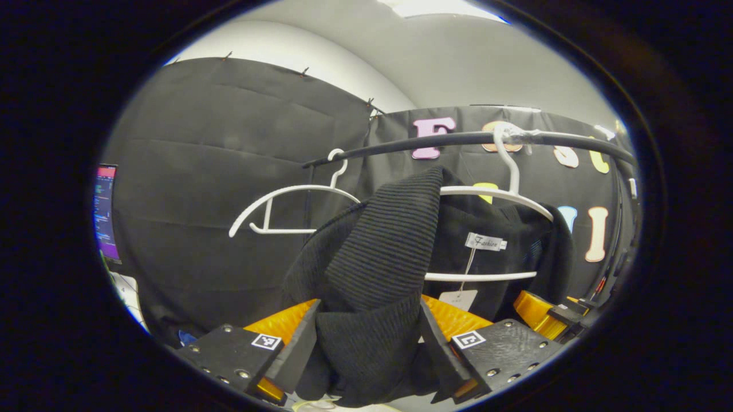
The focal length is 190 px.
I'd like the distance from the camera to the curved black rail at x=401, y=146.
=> 0.251 m, roughly.
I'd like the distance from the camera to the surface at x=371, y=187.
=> 1.101 m, roughly.
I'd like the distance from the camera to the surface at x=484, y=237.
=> 0.154 m, roughly.
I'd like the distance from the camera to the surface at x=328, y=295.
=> 0.125 m, roughly.
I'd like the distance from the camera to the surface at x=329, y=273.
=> 0.117 m, roughly.
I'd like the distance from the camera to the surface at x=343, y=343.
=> 0.091 m, roughly.
